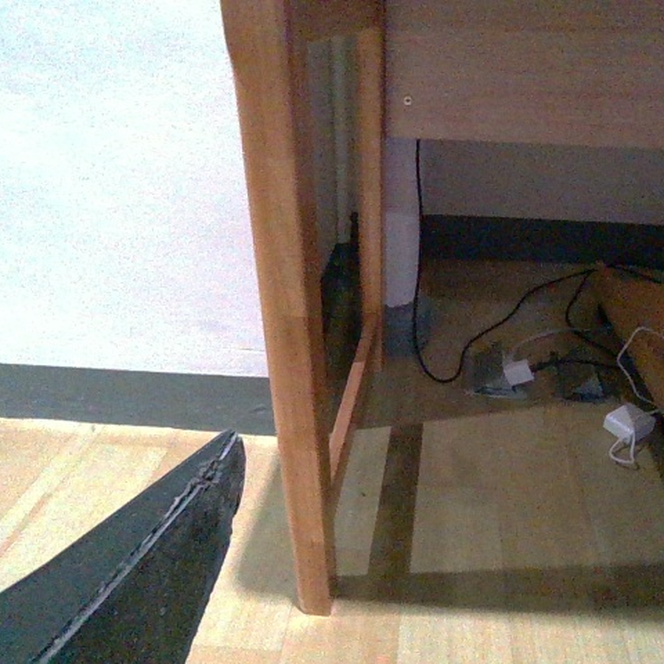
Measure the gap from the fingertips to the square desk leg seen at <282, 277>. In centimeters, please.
approximately 31.0 cm
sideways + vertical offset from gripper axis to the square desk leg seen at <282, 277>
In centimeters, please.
left: 10.0 cm, then down: 8.7 cm
